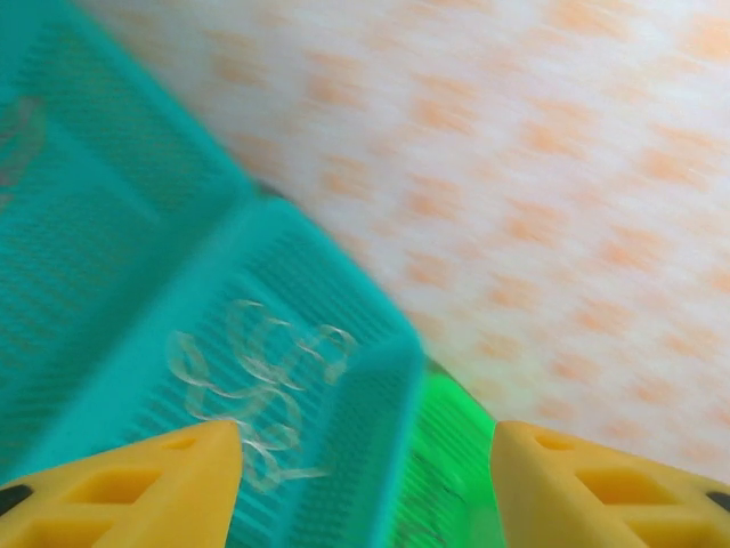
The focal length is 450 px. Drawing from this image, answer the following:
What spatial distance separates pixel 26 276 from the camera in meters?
0.361

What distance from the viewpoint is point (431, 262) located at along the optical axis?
489 mm

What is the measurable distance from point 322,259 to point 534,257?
0.219 metres

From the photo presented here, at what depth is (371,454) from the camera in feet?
1.483

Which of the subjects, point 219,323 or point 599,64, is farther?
point 219,323

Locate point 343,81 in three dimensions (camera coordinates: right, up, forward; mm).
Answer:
(-13, 165, 381)

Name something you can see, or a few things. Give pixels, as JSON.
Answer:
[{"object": "white cables", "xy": [260, 383]}]

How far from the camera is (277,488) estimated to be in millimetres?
448

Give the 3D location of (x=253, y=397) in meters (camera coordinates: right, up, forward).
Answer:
(-0.110, -0.127, 0.465)

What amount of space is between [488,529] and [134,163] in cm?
61.6

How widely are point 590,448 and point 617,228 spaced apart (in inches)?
15.21

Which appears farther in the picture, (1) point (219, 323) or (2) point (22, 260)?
(1) point (219, 323)

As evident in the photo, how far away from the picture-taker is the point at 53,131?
16.34 inches

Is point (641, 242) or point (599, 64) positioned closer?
point (599, 64)

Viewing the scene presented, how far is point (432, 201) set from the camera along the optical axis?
437mm

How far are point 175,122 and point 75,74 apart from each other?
0.299 feet

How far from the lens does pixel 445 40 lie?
0.338 metres

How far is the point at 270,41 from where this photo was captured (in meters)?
0.375
